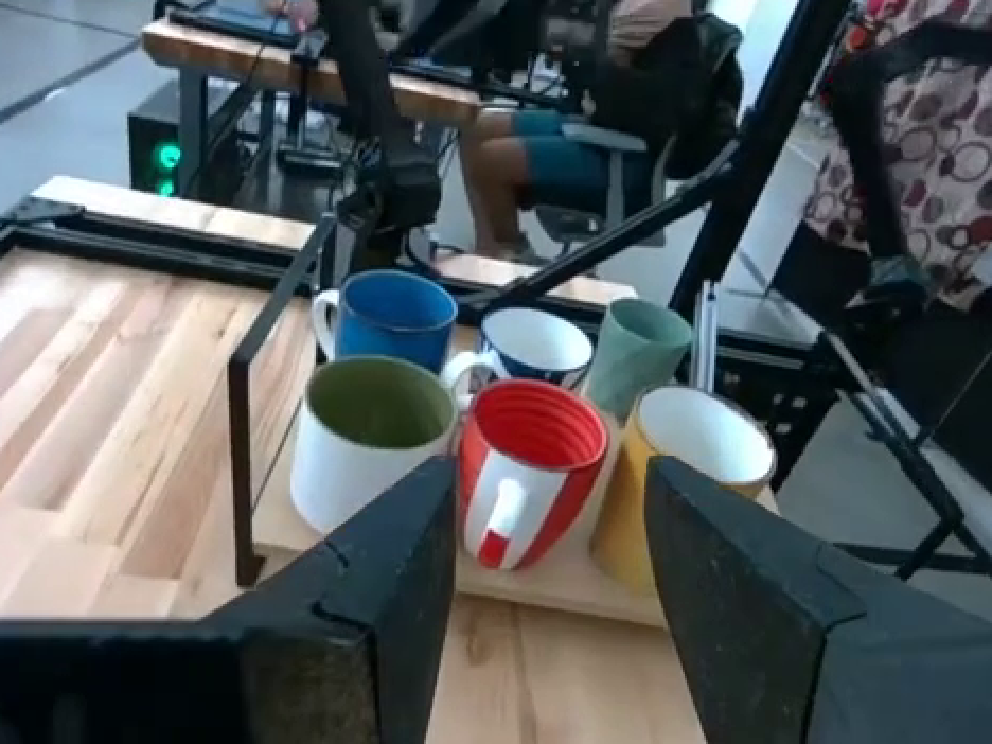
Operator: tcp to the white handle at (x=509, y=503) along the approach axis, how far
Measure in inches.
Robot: About 9.4 in, forward only.
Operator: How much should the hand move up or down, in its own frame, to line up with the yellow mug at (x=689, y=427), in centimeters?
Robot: In the end effector's frame, the vertical correction needed to align with the yellow mug at (x=689, y=427) is 13.1 cm down.
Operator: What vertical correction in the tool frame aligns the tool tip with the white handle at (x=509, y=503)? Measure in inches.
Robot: The up/down move of the end effector in its own frame that lines it up with the white handle at (x=509, y=503) is 5.8 in down.
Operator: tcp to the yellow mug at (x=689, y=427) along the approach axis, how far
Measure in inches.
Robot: About 12.1 in, forward only.
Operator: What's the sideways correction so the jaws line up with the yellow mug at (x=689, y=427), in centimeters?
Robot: For the yellow mug at (x=689, y=427): 11.2 cm to the right.
